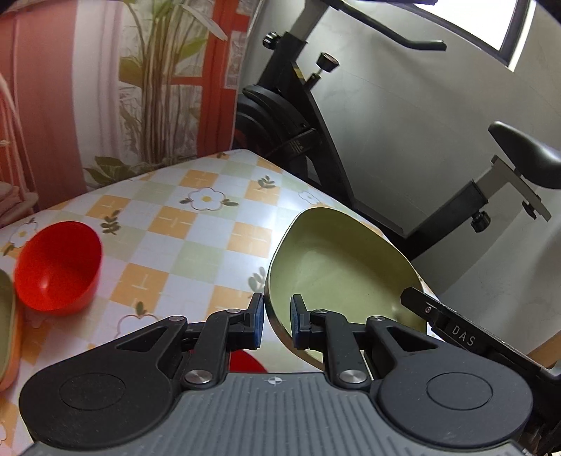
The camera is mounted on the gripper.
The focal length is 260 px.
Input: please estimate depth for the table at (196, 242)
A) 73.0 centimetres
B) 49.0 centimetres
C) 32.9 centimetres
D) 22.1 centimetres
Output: C)
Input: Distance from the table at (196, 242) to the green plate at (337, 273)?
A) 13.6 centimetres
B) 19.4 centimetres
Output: B)
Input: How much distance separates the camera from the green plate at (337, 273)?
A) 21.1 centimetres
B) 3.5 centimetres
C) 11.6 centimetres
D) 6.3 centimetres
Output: A)
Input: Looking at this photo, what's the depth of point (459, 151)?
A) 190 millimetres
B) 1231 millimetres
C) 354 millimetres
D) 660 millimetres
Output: D)
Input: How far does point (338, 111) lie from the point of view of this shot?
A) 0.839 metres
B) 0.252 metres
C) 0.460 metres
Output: A)
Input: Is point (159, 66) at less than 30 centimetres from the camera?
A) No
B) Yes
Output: A)
